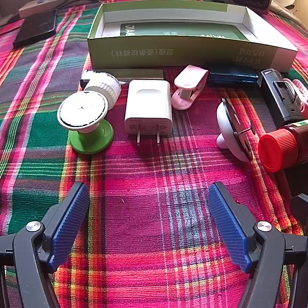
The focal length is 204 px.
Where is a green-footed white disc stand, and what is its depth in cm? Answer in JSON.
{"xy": [85, 119], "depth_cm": 12.0}
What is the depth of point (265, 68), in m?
0.21
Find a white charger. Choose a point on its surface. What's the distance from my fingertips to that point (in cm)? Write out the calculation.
Where the fingertips would meet: pixel (147, 185), depth ≈ 13.1 cm
White charger: pixel (148, 106), depth ≈ 14.2 cm
Forward = object depth - fingertip depth = 14.2 - 13.1 = 1.1 cm
Right of the fingertips ≈ 0.1 cm
Down from the fingertips ≈ -5.3 cm
Straight-line distance = √(forward² + right² + down²) = √(1.1² + 0.1² + (-5.3)²) = 5.4 cm
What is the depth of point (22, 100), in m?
0.18
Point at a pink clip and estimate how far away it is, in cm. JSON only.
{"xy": [189, 86], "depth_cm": 14.8}
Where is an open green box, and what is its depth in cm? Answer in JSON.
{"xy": [191, 53], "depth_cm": 18.9}
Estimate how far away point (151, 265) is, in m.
0.10
